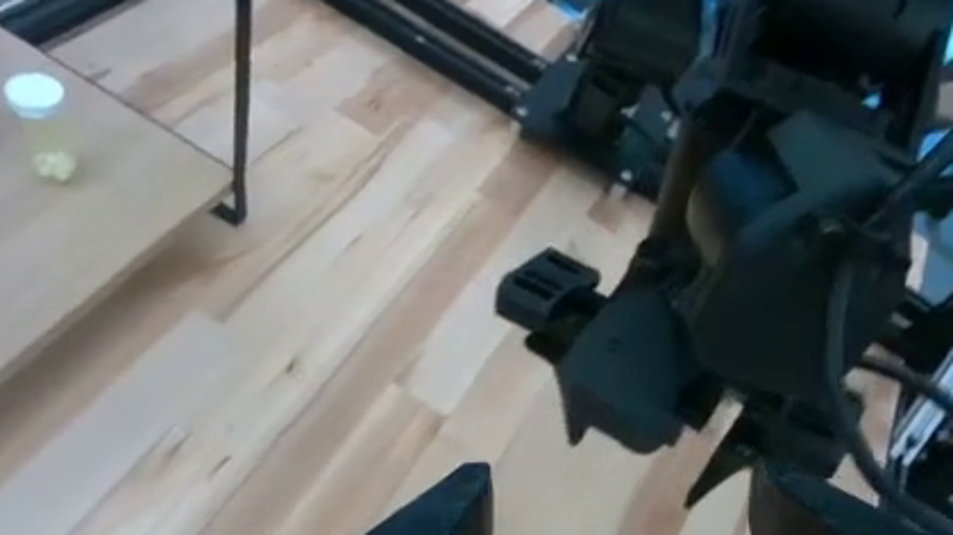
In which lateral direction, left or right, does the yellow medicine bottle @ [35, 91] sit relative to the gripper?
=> left
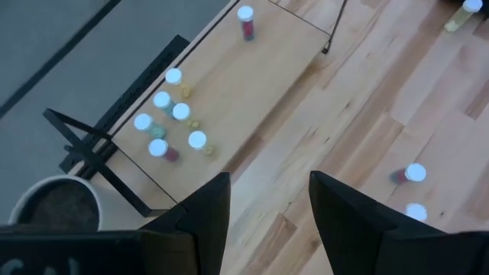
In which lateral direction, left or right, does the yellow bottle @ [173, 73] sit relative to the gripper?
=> left
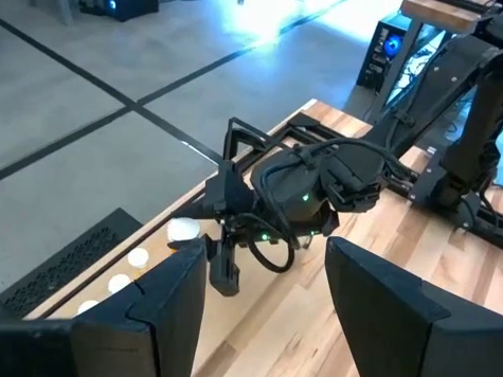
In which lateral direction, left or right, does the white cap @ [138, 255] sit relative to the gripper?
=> left
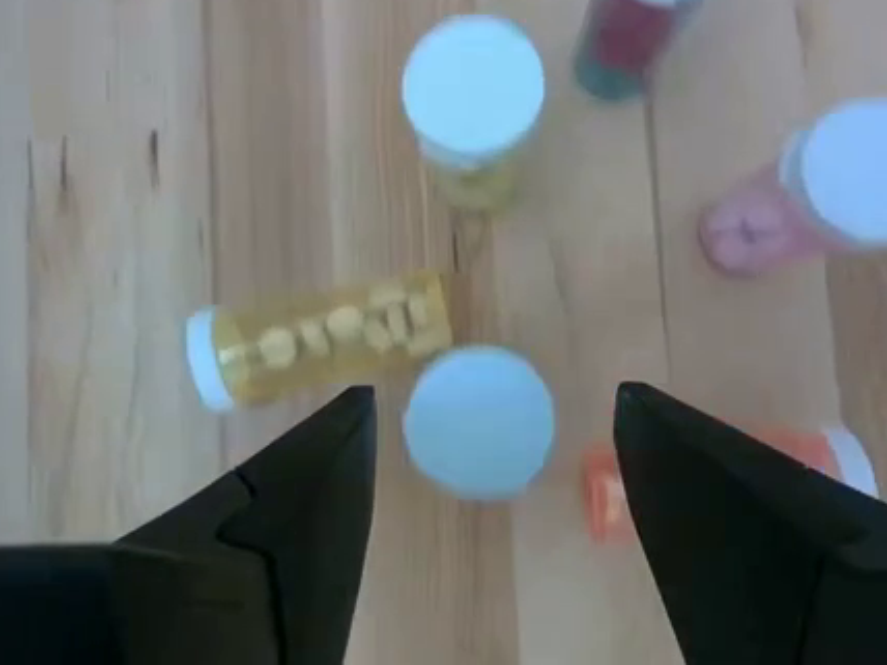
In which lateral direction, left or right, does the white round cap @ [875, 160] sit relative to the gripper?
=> right
